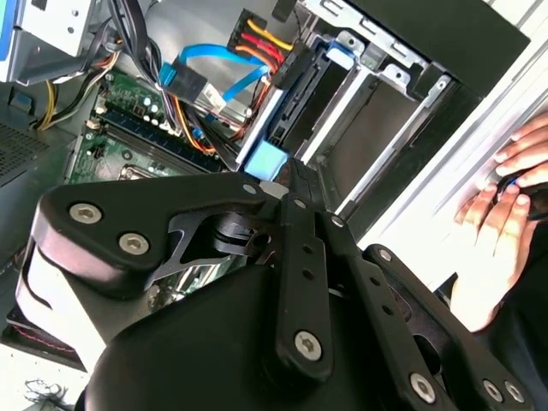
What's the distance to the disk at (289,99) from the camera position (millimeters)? about 223 mm
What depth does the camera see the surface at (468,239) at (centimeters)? about 42.2 cm
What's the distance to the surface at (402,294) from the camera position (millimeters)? about 109 mm
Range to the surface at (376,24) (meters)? about 0.182 m
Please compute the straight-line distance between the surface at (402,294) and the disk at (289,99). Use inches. about 6.0 in
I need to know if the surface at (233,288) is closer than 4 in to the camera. yes
